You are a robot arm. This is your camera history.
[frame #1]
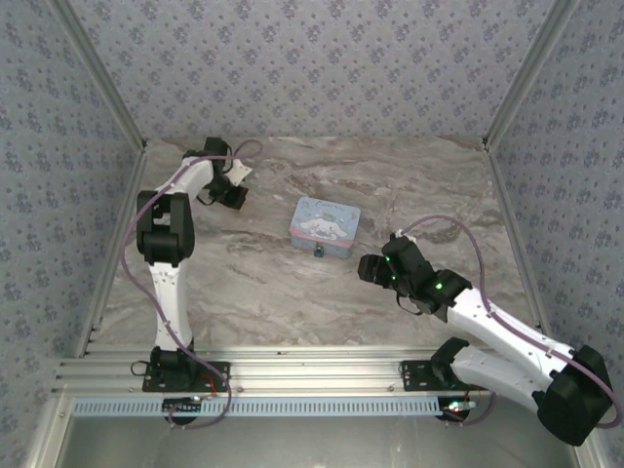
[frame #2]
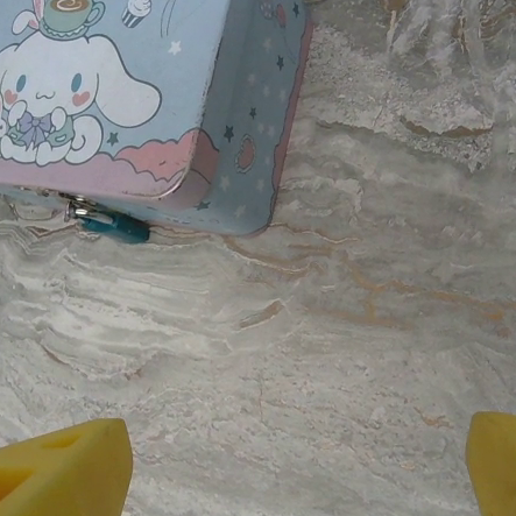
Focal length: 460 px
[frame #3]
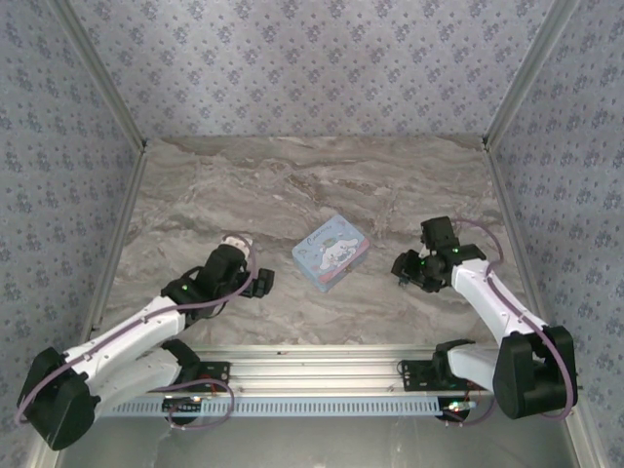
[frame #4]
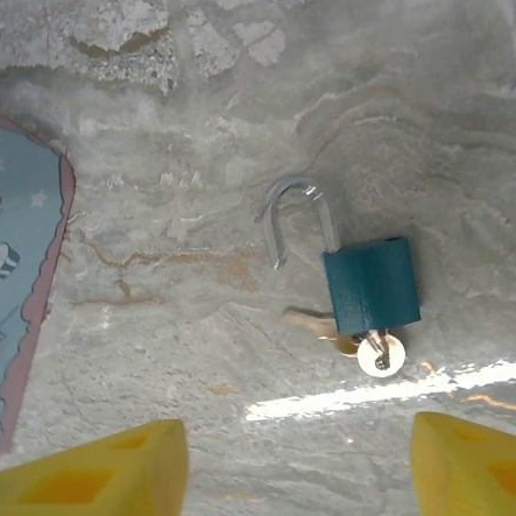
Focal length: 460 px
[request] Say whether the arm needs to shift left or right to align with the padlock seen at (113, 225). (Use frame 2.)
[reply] Left.
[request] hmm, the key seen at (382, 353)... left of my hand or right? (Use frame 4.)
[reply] Right.
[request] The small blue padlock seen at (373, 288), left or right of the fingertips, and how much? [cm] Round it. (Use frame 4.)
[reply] 2 cm right.
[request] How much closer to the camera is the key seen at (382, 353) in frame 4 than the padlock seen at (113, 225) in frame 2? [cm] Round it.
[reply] 9 cm.
